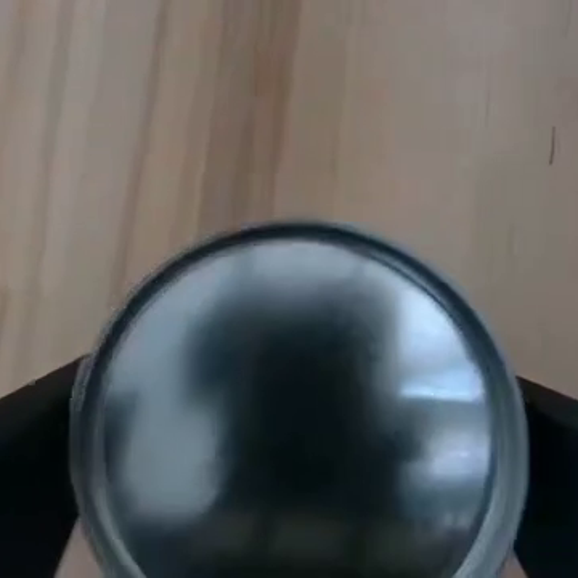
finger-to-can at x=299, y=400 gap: 2.9cm
